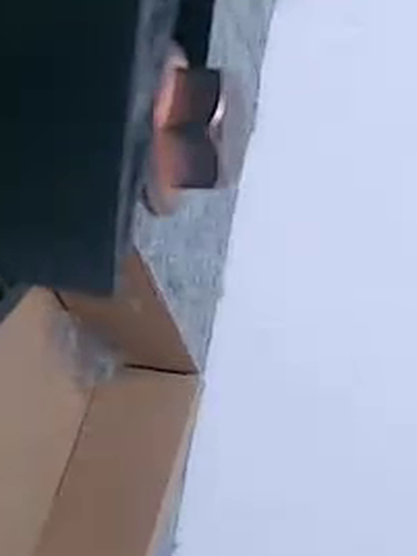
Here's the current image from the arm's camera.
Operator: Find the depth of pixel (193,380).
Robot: From the viewpoint of this photo, pixel (193,380) is 371 millimetres away.
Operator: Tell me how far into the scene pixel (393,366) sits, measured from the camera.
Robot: Pixel (393,366) lies at roughly 470 millimetres from the camera.
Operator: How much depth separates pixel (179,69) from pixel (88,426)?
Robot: The front-to-back separation from pixel (179,69) back to pixel (88,426) is 261 millimetres.
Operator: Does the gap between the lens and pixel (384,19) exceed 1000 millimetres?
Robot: No.
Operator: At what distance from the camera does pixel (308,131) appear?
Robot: Pixel (308,131) lies at roughly 540 millimetres from the camera.
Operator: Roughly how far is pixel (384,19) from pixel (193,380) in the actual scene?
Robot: Measured in 3D, the distance from pixel (384,19) to pixel (193,380) is 290 millimetres.
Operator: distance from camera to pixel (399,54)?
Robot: The distance between the camera and pixel (399,54) comes out to 539 millimetres.
